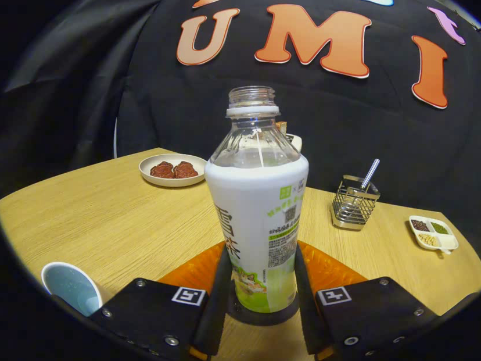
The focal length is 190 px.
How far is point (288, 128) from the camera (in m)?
0.471
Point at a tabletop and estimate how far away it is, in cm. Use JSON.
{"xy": [119, 222], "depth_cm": 20.1}
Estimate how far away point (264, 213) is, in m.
0.086
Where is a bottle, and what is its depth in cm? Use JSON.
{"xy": [259, 205], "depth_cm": 8.4}
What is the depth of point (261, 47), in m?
0.432
